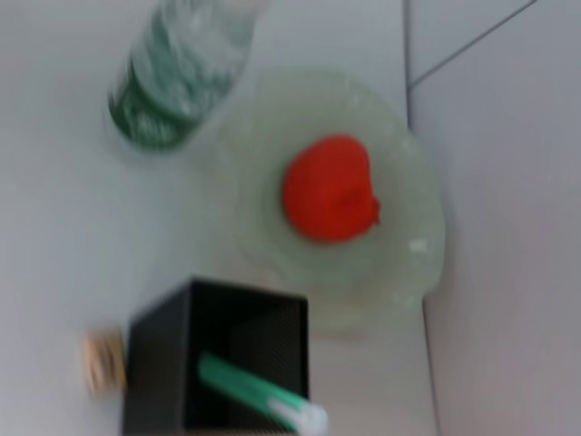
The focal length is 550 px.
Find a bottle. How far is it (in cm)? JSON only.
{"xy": [177, 77], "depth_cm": 32.2}
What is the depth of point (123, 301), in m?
0.367
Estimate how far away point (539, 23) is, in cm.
46.6
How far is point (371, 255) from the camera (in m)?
0.491
